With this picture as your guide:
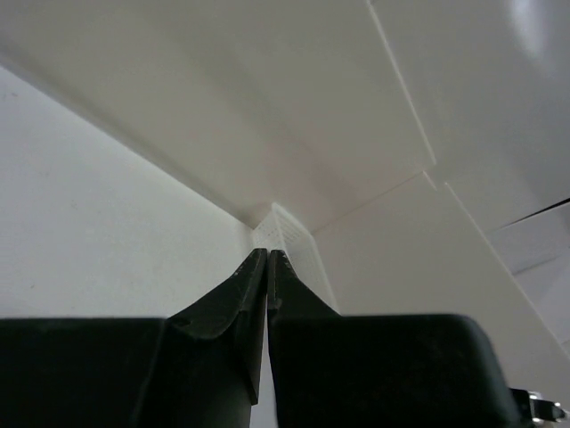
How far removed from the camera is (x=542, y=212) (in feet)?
4.712

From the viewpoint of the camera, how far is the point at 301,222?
1.112m

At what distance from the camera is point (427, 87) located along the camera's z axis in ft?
2.647

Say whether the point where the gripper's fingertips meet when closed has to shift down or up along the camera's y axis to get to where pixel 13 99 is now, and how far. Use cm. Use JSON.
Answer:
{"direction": "up", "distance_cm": 20.2}

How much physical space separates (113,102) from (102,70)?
0.064 m

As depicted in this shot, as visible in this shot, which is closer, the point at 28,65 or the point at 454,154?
the point at 28,65

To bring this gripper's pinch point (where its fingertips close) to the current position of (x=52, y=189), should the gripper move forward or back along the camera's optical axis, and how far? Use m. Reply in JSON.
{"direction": "forward", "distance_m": 0.362}

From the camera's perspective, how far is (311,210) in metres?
1.076

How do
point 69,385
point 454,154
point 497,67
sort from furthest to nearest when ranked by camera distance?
point 454,154 > point 497,67 > point 69,385

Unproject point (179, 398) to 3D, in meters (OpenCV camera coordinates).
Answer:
(-0.010, 0.019, 0.036)

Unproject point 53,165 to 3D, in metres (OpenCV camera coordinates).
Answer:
(-0.350, -0.083, 0.536)

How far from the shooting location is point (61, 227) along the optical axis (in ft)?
1.617

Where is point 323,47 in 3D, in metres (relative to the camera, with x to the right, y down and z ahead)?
(0.088, -0.332, 0.670)

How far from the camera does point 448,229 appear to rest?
93.5cm

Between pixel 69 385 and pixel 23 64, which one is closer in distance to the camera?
pixel 69 385

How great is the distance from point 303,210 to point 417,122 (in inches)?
15.77

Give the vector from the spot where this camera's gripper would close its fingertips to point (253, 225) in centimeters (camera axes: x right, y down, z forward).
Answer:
(-6.9, 0.2, 87.8)

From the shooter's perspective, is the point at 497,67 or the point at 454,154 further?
the point at 454,154

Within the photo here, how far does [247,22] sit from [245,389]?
660 millimetres

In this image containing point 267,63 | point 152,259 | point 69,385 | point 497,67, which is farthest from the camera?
point 497,67

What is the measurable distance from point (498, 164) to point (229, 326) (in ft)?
4.163

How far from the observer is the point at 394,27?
2.217 ft

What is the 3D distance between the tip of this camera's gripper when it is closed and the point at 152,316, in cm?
47.1

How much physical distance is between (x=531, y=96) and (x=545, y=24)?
205 mm

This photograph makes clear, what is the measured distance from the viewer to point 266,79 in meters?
0.697

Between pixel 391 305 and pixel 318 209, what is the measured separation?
0.349 metres

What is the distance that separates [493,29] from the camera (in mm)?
727
